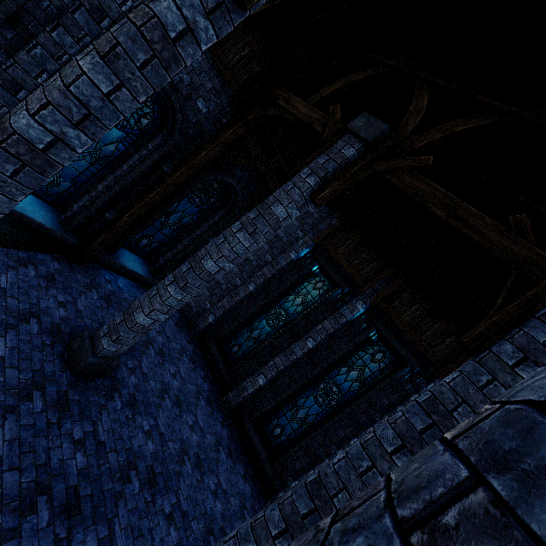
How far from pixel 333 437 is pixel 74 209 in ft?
29.4

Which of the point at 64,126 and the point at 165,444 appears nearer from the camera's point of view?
the point at 64,126

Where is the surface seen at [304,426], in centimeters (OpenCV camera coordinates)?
(93, 460, 816)

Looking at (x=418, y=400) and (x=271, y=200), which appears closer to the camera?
(x=418, y=400)

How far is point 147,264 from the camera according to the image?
9.36m

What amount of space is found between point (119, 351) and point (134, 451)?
188 centimetres

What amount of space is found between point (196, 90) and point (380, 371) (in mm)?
8795

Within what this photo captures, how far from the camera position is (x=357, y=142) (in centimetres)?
491

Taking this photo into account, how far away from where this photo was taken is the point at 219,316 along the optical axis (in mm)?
10258

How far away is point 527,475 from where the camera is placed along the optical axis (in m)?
0.54

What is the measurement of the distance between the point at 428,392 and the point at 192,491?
208 inches

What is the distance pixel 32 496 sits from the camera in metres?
3.49

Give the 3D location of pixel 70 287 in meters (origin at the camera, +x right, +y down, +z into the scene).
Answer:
(-4.85, 0.34, 6.54)

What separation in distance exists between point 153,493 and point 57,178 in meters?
7.00

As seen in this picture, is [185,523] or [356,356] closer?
[185,523]

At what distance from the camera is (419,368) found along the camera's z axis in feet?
24.6

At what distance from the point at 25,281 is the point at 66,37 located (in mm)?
4528

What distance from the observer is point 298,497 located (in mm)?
3172

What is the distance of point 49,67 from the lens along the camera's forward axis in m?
4.79

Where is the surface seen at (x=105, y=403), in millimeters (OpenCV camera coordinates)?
(-3241, 2515, 5277)

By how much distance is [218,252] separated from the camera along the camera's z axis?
5047 mm

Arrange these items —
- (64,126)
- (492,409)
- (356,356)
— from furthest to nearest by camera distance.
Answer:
(356,356) → (64,126) → (492,409)

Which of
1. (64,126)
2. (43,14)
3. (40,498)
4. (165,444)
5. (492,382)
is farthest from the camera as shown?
(165,444)
